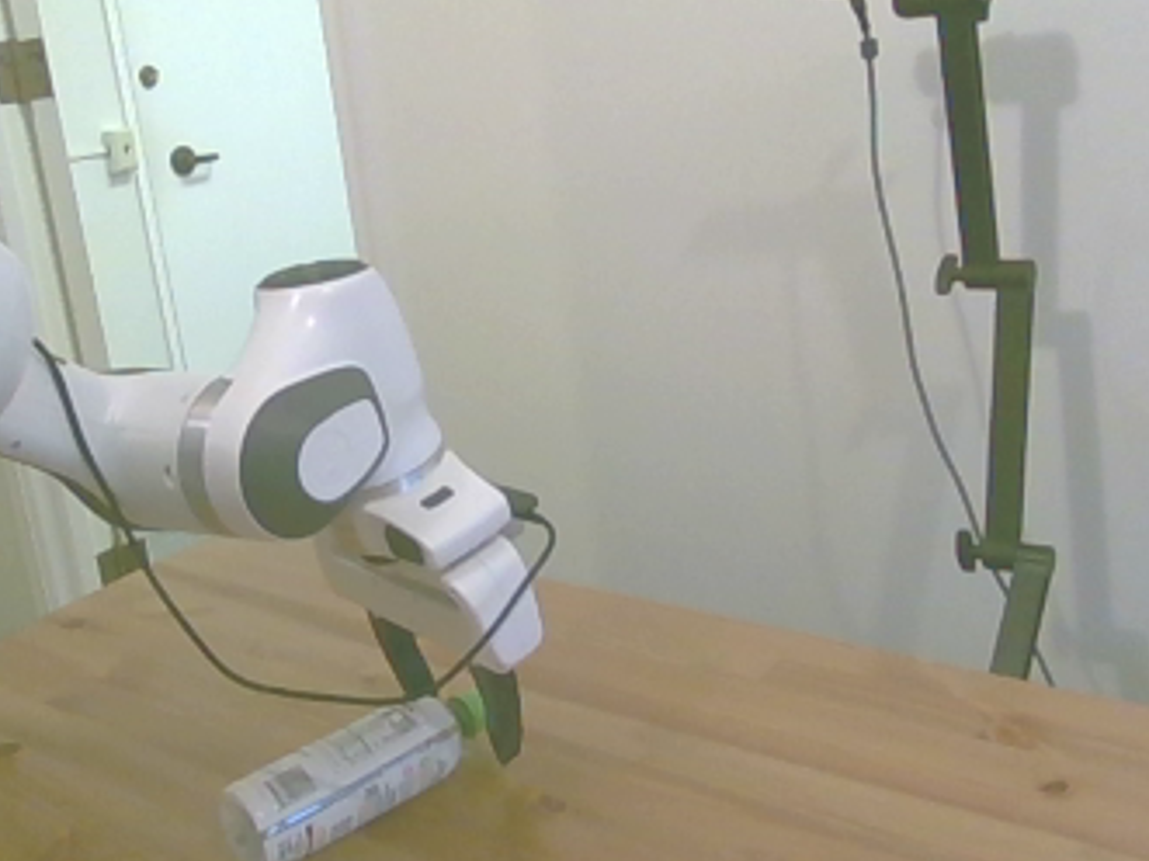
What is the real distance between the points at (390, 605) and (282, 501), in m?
0.20
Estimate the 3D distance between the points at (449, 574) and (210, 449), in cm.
16.4
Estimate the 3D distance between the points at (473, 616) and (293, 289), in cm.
21.7
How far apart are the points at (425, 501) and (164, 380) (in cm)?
17.0
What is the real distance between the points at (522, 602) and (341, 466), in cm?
14.8
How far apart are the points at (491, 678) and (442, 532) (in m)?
0.12
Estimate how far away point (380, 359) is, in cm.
79.7
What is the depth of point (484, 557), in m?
0.81
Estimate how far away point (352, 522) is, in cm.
83.1
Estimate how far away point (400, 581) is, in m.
0.88
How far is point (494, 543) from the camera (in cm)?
81.9
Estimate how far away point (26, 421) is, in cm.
72.8
